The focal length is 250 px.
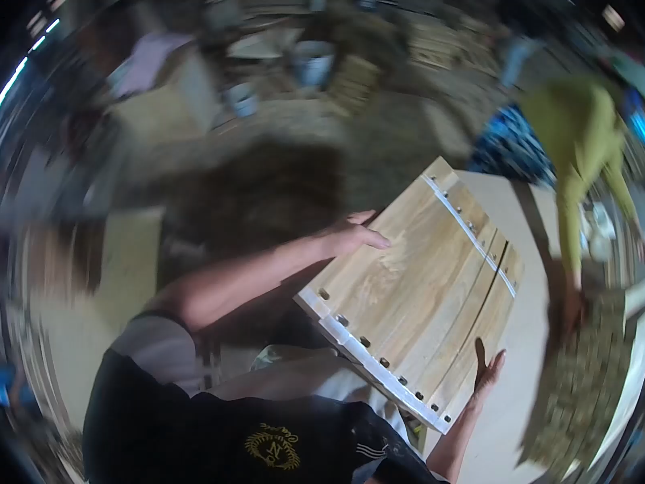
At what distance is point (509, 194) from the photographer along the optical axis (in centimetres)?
54.9

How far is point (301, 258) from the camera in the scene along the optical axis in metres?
0.342

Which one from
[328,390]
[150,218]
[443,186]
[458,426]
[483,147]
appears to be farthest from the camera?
[483,147]

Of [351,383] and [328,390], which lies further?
[351,383]

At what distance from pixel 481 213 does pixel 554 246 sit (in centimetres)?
33.6

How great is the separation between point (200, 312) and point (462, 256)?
0.450 m

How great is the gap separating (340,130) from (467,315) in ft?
4.660

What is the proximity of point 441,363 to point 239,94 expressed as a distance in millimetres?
1890

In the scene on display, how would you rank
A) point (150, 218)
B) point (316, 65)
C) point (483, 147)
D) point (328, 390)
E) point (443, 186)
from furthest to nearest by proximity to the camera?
1. point (316, 65)
2. point (483, 147)
3. point (150, 218)
4. point (443, 186)
5. point (328, 390)

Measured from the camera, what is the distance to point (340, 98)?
1.513 metres

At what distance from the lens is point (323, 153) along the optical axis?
4.790 ft

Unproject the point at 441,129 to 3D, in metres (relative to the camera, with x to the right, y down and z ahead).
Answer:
(0.810, -0.777, 1.433)

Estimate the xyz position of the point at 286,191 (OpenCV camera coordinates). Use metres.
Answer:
(-0.213, -0.300, 1.449)

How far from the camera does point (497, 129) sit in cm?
59.7

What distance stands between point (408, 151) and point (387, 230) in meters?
1.252

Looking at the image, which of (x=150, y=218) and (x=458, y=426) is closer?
(x=458, y=426)

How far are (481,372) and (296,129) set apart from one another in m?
1.560

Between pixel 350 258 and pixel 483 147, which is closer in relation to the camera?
pixel 350 258

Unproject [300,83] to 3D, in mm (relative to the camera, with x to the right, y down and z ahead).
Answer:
(-160, -1102, 1472)

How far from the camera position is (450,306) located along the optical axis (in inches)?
14.85

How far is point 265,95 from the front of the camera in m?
1.492

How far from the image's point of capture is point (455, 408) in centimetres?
31.2

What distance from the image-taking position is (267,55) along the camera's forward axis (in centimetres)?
144.9
